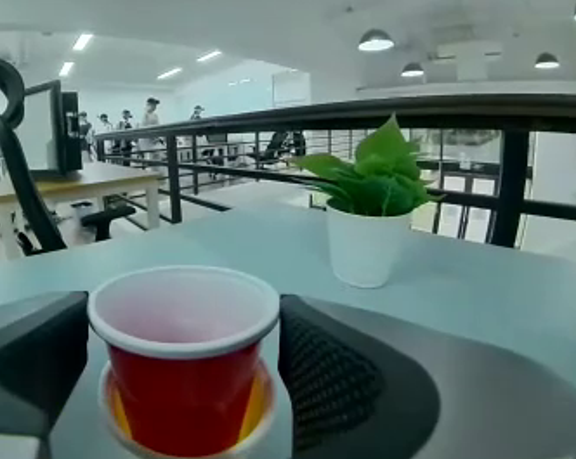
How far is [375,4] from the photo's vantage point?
3.79 m

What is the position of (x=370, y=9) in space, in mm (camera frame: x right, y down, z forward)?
(1834, -3750, 3954)

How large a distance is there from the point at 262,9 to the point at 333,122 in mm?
3975

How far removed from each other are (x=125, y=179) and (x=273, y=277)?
966 mm

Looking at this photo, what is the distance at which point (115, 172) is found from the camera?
1114mm

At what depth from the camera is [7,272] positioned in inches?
9.92

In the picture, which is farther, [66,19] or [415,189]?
[66,19]

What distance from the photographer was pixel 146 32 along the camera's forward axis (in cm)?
213.3

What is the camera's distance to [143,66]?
4512 millimetres

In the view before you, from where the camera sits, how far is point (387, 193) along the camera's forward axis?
31.1 cm

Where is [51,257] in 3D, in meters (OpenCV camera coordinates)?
(-0.382, 0.069, 0.324)

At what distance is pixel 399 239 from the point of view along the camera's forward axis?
34.2cm

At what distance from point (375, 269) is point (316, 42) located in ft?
18.29

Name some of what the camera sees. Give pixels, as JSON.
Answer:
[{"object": "red cup", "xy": [184, 378]}]

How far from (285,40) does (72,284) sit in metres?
4.93

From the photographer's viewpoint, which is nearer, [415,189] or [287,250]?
[415,189]

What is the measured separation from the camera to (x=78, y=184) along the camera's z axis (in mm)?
844

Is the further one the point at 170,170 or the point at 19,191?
the point at 170,170
